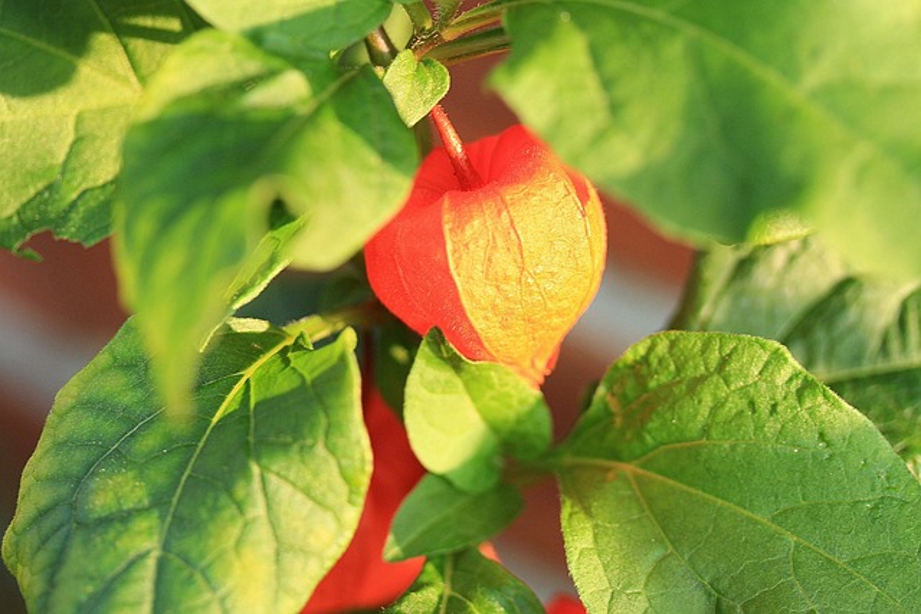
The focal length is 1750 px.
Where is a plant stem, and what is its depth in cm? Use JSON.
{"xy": [455, 150], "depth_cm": 34.5}
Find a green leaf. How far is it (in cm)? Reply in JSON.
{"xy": [235, 180], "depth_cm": 26.6}
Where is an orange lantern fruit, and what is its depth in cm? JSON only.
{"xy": [492, 249], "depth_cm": 32.9}
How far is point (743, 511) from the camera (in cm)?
35.1
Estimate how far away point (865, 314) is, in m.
0.455
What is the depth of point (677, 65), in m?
0.278
